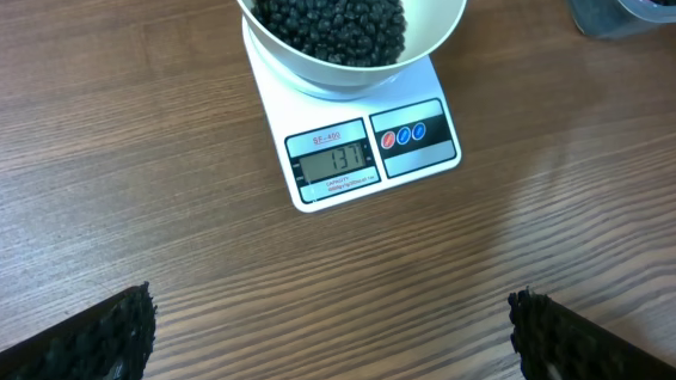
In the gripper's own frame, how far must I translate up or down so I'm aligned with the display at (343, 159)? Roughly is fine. Down: 6 cm
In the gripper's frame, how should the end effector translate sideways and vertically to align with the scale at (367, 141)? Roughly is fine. Right: 2 cm / down: 4 cm
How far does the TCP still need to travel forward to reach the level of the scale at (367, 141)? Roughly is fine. 23 cm
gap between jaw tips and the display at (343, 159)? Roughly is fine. 22 cm
